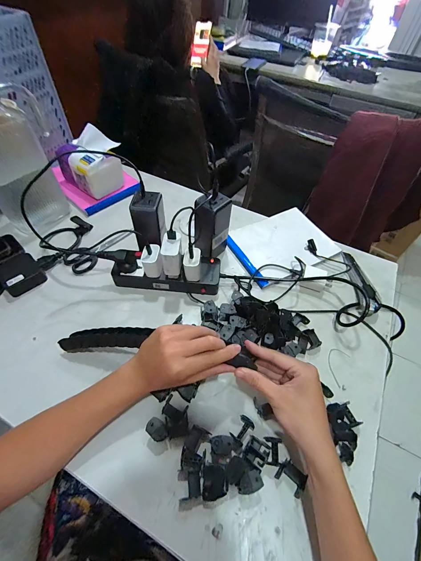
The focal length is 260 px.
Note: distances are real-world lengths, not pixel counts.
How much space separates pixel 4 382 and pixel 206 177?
97.2 centimetres

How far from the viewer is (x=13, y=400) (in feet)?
1.25

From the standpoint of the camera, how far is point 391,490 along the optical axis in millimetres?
1041

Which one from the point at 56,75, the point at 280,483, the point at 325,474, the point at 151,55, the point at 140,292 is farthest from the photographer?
the point at 56,75

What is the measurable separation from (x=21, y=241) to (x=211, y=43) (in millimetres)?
1163

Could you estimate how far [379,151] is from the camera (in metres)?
0.62

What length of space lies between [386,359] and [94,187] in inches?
28.07

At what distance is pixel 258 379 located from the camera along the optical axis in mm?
326

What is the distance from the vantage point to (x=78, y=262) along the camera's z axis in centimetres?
54.1

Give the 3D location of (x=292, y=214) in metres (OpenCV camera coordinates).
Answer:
(0.204, -0.163, 0.644)

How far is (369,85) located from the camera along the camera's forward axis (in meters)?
1.25

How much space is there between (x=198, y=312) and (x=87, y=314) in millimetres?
201

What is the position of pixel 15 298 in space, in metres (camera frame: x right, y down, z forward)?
(-0.368, 0.035, 0.490)

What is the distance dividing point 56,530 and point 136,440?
0.28 meters

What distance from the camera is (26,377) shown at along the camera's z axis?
15.84 inches

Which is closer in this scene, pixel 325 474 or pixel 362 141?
pixel 325 474

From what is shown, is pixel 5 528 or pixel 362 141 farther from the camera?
pixel 5 528

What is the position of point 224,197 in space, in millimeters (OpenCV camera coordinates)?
(26, -153, 478)

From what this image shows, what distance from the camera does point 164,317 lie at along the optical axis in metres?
0.47

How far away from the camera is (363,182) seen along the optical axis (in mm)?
676

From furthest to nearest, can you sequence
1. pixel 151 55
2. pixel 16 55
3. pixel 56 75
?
pixel 56 75, pixel 151 55, pixel 16 55

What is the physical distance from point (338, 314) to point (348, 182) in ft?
1.33

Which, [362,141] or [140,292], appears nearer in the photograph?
[140,292]
